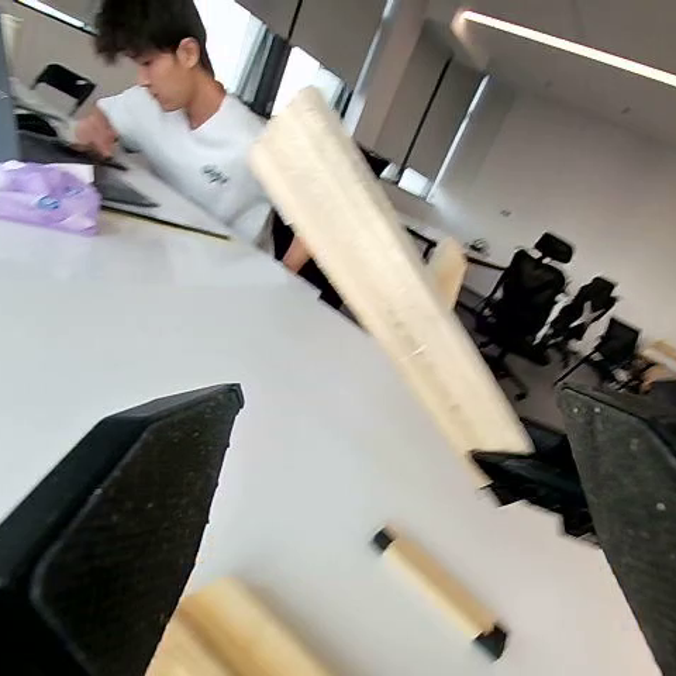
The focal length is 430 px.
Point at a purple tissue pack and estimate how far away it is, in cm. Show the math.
Location: (49, 196)
Edges: (37, 225), (46, 165)
Size in pixels = sqrt((46 - 37)^2 + (225 - 165)^2) = 61 px
True size ≈ 8.2 cm
Depth = focal length * true size / size in pixels = 430 * 8.2 / 61 = 57.8 cm
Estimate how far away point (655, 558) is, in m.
0.063
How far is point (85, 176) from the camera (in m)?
0.615
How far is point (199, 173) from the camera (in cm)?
106.3
